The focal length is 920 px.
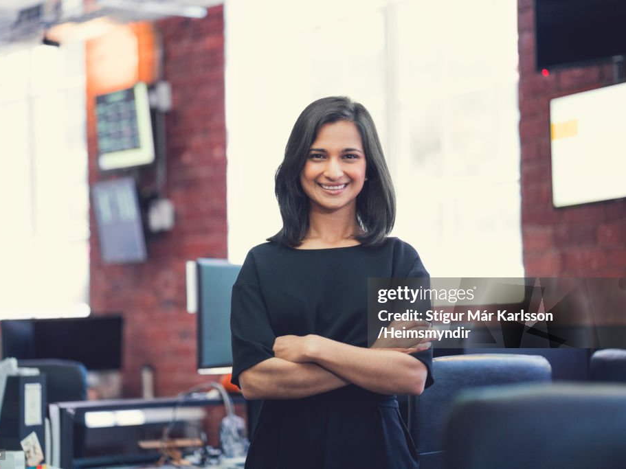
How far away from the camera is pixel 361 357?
4.97 ft

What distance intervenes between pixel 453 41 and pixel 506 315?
116 inches

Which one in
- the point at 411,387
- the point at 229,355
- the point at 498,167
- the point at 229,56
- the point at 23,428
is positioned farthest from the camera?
the point at 229,56

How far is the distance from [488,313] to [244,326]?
2.36 feet

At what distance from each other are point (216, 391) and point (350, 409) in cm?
250

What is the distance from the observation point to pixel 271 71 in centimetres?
565

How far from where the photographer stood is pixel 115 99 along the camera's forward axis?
6094 mm

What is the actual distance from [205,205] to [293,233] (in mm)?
4225

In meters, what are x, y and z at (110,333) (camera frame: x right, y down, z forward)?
(-1.24, 0.60, 5.60)

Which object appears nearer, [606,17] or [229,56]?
[606,17]

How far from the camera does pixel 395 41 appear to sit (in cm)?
506

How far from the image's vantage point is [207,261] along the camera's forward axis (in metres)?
3.35

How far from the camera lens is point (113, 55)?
6319 mm

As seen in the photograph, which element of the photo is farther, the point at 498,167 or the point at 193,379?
the point at 193,379

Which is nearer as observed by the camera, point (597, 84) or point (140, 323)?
point (597, 84)

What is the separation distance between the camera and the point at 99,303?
6.49 metres

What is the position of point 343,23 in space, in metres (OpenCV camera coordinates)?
(0.18, -1.24, 5.37)

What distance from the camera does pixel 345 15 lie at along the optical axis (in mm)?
5351

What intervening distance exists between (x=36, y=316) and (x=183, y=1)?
3.01 meters

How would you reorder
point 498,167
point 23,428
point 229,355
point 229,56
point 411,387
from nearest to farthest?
point 411,387 < point 23,428 < point 229,355 < point 498,167 < point 229,56

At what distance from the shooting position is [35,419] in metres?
2.43

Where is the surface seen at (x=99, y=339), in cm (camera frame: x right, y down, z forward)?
(-130, 64, 557)

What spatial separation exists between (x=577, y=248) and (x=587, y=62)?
2.67ft
